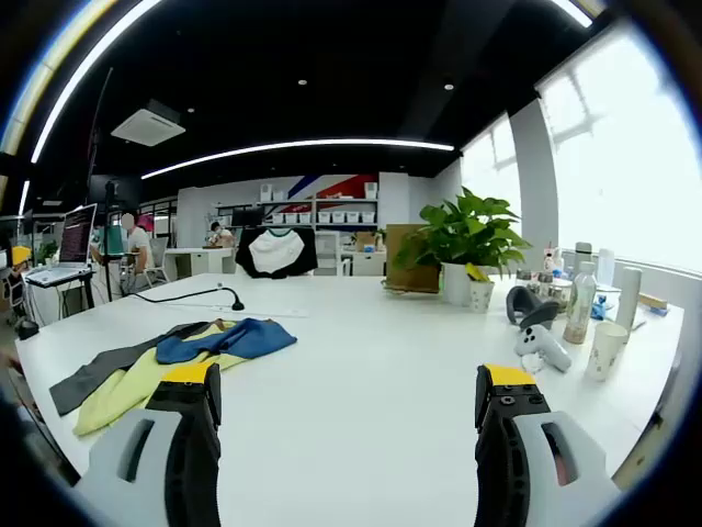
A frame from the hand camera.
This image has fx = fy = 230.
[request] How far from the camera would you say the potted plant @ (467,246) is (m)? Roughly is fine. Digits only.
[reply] 0.6
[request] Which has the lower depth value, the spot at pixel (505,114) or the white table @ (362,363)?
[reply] white table @ (362,363)
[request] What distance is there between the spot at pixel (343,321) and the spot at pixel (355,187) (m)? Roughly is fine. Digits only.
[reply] 5.1
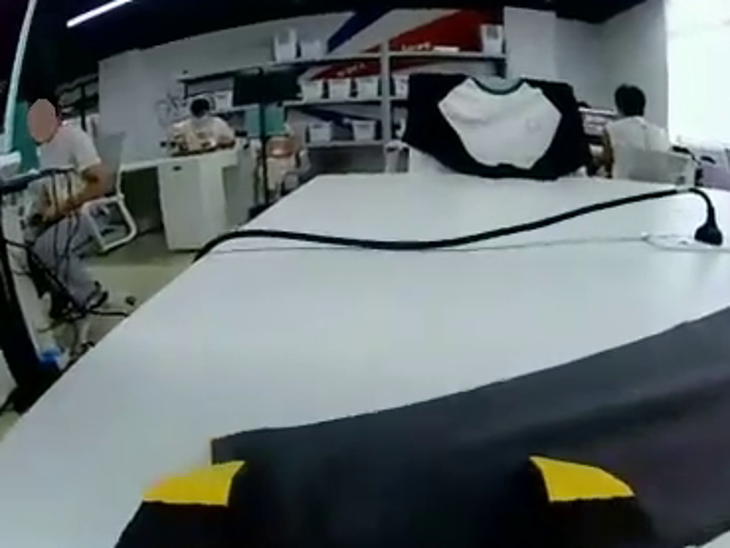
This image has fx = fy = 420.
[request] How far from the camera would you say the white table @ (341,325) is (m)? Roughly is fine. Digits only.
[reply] 0.2
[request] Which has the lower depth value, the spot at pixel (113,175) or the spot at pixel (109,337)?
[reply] spot at pixel (109,337)
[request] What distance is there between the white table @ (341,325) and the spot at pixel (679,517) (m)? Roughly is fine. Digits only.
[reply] 0.2
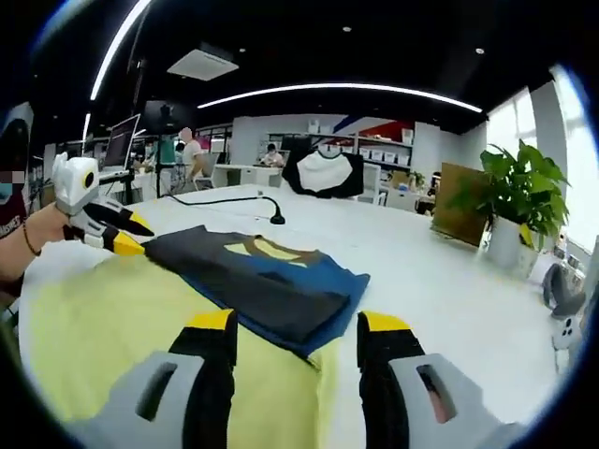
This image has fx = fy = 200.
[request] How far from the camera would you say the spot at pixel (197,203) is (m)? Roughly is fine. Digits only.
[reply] 0.6
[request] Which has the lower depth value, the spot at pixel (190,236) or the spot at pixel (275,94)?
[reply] spot at pixel (190,236)
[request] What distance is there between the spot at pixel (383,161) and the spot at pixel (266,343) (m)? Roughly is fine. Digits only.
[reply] 5.0
